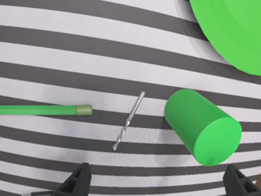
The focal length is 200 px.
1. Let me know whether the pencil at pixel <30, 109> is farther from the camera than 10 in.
no
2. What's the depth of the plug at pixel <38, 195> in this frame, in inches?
7.4 in
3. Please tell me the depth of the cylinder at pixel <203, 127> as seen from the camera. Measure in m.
0.122 m
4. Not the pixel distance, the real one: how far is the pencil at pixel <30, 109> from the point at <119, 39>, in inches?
3.7 in
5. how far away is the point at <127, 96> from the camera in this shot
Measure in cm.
17.2 cm
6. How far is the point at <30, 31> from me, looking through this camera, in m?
0.140 m
